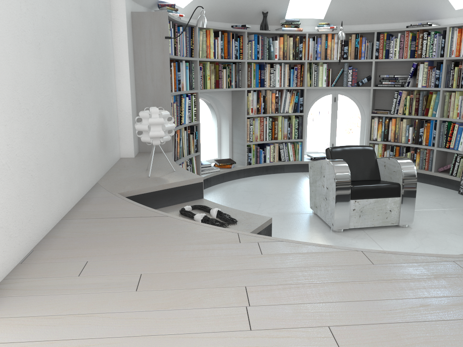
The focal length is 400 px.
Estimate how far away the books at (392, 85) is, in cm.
570.1
